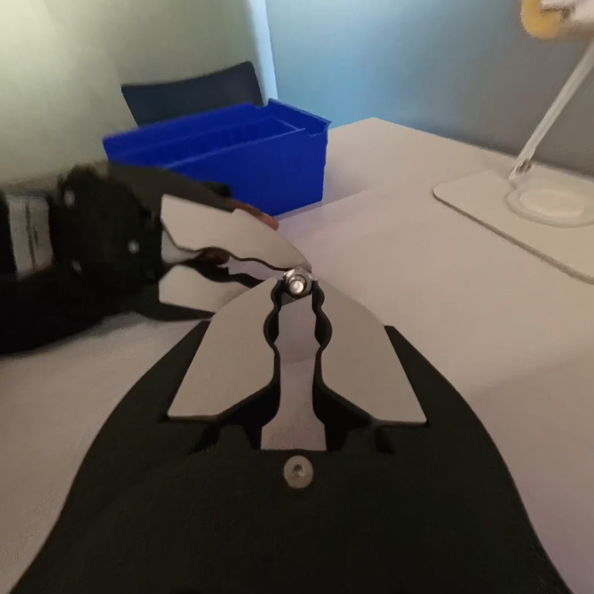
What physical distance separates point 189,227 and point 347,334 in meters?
0.109

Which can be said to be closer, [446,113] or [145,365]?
[145,365]

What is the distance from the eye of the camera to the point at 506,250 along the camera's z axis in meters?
0.263

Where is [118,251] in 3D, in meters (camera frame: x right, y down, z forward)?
(-0.104, -0.026, 0.145)

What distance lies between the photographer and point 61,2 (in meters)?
0.759

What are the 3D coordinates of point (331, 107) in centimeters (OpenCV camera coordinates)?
(11.0, -60.4, 79.3)

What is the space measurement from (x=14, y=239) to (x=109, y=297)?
0.051m

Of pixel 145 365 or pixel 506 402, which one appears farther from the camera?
pixel 145 365

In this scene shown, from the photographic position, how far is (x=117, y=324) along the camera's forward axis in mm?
254

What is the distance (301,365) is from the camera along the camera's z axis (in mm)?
201

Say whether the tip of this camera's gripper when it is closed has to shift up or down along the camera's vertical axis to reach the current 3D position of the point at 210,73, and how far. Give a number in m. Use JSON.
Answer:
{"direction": "up", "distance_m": 0.809}

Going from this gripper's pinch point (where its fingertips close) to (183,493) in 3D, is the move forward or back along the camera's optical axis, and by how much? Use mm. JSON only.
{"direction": "back", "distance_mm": 98}

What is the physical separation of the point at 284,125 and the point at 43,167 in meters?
1.126

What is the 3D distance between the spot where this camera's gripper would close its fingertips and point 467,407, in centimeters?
9.8

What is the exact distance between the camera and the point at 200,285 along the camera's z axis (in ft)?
0.499

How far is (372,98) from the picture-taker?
0.635 m

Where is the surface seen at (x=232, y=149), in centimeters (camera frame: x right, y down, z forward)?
(-7.1, -16.2, 27.3)

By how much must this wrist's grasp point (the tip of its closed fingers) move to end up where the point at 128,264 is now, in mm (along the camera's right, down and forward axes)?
(-99, -9, 5)

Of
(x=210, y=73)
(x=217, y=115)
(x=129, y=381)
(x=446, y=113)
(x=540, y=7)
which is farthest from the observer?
(x=210, y=73)

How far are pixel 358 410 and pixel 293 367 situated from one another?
5.57 inches

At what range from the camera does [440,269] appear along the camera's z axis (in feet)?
0.840

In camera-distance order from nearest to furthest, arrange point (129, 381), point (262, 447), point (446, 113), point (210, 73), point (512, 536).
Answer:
point (512, 536)
point (262, 447)
point (129, 381)
point (446, 113)
point (210, 73)

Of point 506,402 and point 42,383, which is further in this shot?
point 42,383

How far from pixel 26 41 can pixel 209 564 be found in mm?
1380

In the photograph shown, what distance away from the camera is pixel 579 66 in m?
0.269

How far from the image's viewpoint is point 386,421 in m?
0.062

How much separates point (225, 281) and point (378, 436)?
11.7 cm
